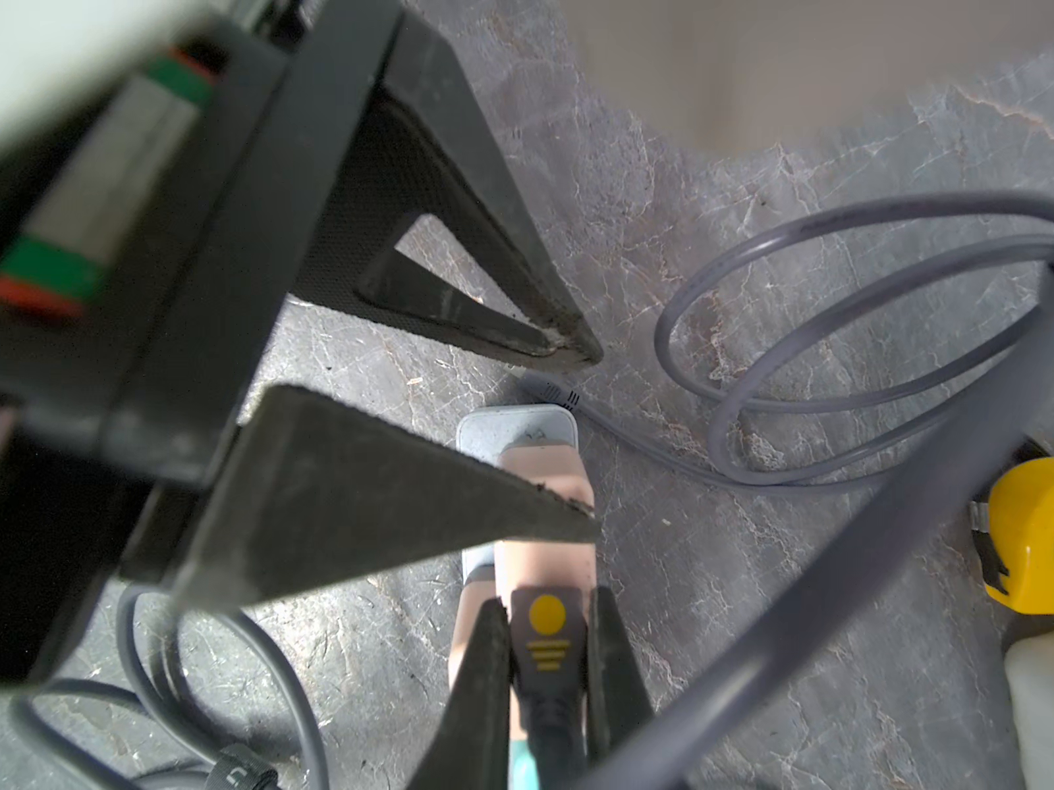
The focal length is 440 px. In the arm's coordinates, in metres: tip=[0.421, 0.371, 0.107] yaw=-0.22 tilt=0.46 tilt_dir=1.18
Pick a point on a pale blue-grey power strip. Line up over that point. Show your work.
Pale blue-grey power strip: pixel (516, 424)
Where the gripper would land: (520, 508)
Gap right in the image ~ -0.003 m
Gap up in the image ~ 0.036 m
Image right, in the arm's axes = (cos(yaw), sin(yaw)) = (cos(-0.22), sin(-0.22)) = (0.976, -0.218)
Image up, in the arm's axes = (-sin(yaw), cos(yaw)) = (0.218, 0.976)
Move = gap right * image right + gap up * image up = -0.003 * (0.976, -0.218) + 0.036 * (0.218, 0.976) = (0.005, 0.036) m
Target = tip + move = (0.421, 0.371) + (0.005, 0.036) = (0.426, 0.407) m
Distance to move = sqrt(0.005**2 + 0.036**2) = 0.036 m
Already lined up (within 0.02 m)? 0.036 >= 0.02, so no
